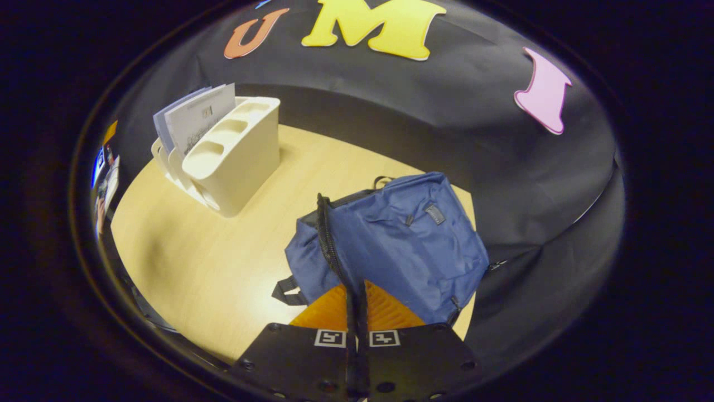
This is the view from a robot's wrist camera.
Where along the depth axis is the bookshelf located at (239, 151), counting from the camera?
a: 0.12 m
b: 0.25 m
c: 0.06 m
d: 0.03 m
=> b
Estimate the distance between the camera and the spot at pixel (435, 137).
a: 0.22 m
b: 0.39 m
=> b
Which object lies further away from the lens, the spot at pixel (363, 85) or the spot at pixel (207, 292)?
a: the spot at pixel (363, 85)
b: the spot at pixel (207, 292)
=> a
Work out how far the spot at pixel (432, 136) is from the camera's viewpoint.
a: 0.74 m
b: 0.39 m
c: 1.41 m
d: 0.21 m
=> b
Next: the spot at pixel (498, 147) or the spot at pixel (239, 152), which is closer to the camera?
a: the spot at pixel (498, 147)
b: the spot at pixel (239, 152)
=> b
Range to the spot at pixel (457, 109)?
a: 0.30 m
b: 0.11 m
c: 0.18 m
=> a
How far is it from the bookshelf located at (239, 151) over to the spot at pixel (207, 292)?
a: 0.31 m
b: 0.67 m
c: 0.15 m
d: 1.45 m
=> a
